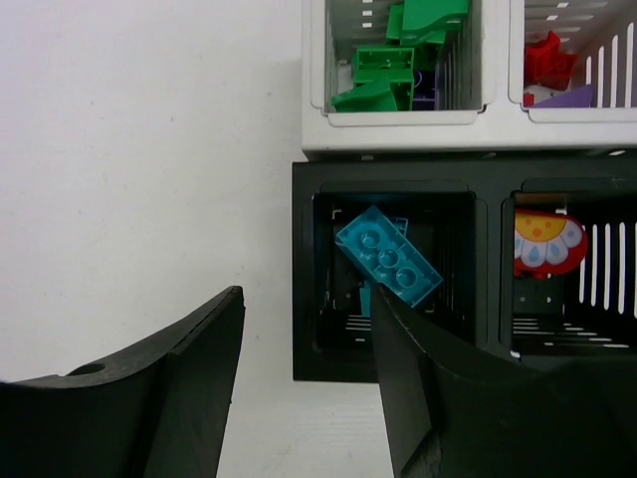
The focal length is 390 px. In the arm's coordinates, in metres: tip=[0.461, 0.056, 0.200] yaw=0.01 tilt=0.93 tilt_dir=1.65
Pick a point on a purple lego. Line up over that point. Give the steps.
Purple lego: at (578, 99)
Spot straight below the gripper: (320, 285)
Error right in the image ≈ 0.157 m
Error up in the image ≈ 0.110 m
Image right, in the arm's axes = (cos(yaw), sin(yaw)) = (cos(0.01), sin(0.01)) = (1.000, 0.010)
Image up, in the arm's axes = (-sin(yaw), cos(yaw)) = (-0.010, 1.000)
Move = error right × image right + error up × image up = 0.157 × (1.000, 0.010) + 0.110 × (-0.010, 1.000) = (0.156, 0.112) m
Goal = tip + move = (0.461, 0.056) + (0.156, 0.112) = (0.617, 0.168) m
Distance to move = √(0.156² + 0.112²) = 0.192 m
Lined up to begin with (within 0.02 m)? 0.192 ≥ 0.02, so no
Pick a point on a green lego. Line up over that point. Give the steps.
Green lego: at (370, 97)
Spot straight below the gripper: (320, 285)
Error right in the image ≈ 0.027 m
Error up in the image ≈ 0.093 m
Image right, in the arm's axes = (cos(yaw), sin(yaw)) = (cos(0.01), sin(0.01)) = (1.000, 0.010)
Image up, in the arm's axes = (-sin(yaw), cos(yaw)) = (-0.010, 1.000)
Move = error right × image right + error up × image up = 0.027 × (1.000, 0.010) + 0.093 × (-0.010, 1.000) = (0.026, 0.093) m
Goal = tip + move = (0.461, 0.056) + (0.026, 0.093) = (0.487, 0.149) m
Distance to move = √(0.026² + 0.093²) = 0.097 m
Lined up to begin with (within 0.02 m)? 0.097 ≥ 0.02, so no
